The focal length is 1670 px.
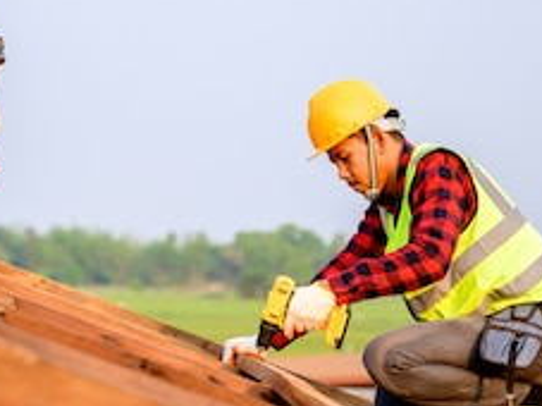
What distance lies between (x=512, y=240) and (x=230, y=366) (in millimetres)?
1279

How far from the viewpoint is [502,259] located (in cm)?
651

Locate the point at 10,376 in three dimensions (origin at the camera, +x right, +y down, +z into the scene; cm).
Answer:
(-41, 27, 262)

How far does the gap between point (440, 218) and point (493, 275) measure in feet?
1.49

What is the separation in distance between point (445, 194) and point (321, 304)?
61cm

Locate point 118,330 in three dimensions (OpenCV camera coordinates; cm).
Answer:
(-48, 41, 528)

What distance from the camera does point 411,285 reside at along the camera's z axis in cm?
624

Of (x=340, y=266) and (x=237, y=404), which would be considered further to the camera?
(x=340, y=266)

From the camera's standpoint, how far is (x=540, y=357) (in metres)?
6.57

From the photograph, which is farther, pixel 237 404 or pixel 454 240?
pixel 454 240

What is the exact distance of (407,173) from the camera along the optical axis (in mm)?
6491

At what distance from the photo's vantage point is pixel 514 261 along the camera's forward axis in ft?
21.4

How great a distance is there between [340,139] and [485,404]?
117 centimetres

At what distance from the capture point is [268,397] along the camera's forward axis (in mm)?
5088

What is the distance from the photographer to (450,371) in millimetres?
6490

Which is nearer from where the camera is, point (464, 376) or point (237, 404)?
point (237, 404)

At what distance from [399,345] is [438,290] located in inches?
14.0

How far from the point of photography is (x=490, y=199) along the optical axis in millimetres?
6444

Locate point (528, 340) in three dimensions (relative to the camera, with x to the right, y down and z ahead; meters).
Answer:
(0.98, 0.53, 6.49)

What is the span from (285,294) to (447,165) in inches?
31.0

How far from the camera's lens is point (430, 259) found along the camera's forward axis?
6211 millimetres
